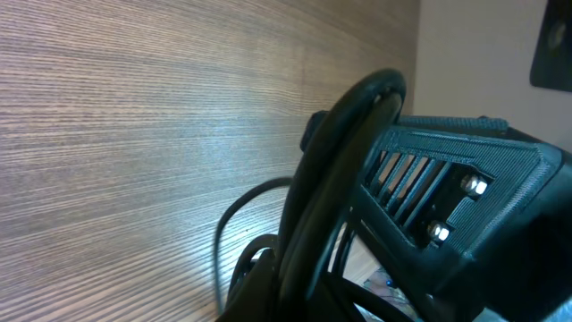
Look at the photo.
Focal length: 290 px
what is distance of the point at column 424, row 70 to the camera
[inches] Round it. 29
The point at column 527, row 156 and the point at column 176, row 139: which one is nearer to the camera? point at column 527, row 156
What is the depth value of the point at column 213, row 180? [inches] Round it. 13
Which sits further from the lens, the point at column 292, row 31 or the point at column 505, row 105? point at column 505, row 105
Depth estimate for the point at column 293, row 241, please. [inches] Round it. 3
